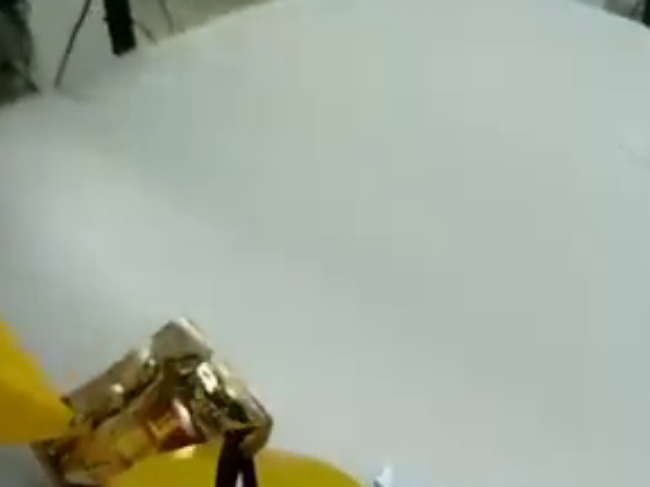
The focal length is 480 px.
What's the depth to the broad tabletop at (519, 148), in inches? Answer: ~12.6 in
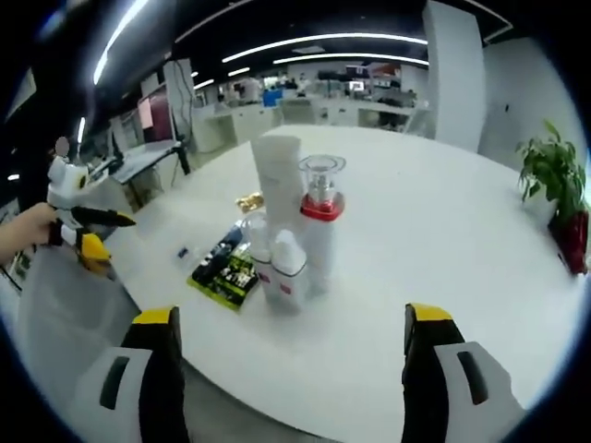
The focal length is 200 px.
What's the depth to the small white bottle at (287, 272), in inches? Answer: ~6.9 in
